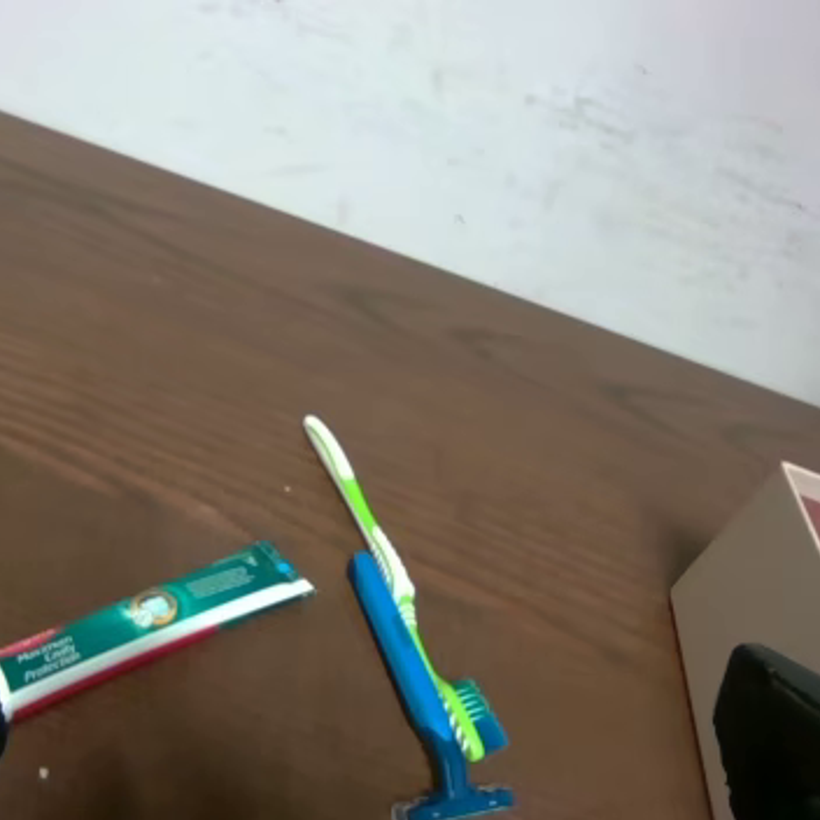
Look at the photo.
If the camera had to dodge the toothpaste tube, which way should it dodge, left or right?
right
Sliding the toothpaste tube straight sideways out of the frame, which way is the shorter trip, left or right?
left
